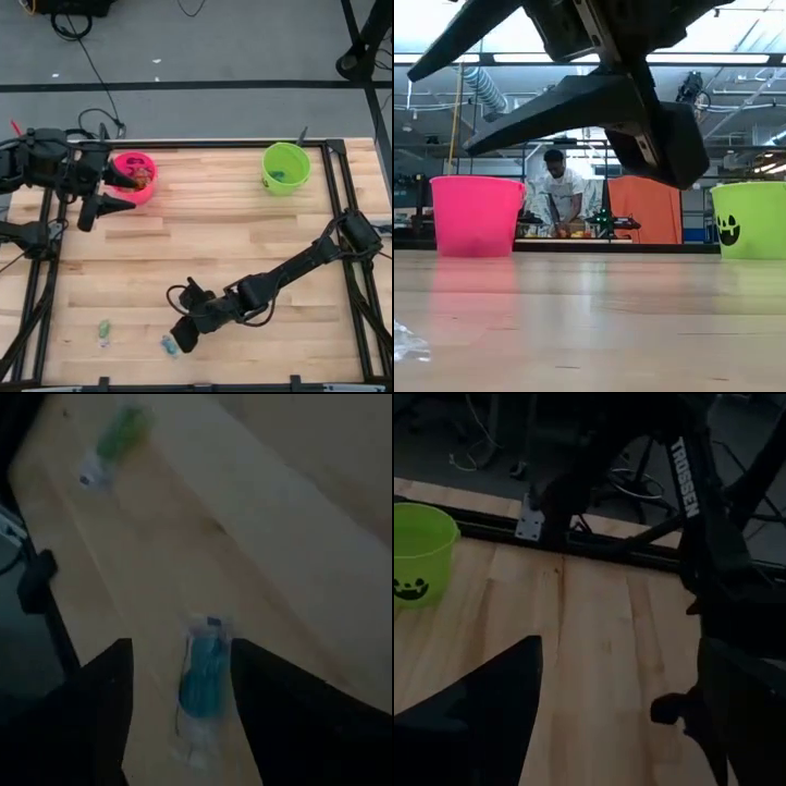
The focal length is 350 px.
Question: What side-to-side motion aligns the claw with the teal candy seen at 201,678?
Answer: 0.015 m right.

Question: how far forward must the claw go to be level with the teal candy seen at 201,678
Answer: Approx. 0.062 m.

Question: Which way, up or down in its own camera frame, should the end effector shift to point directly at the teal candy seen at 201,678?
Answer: Down.

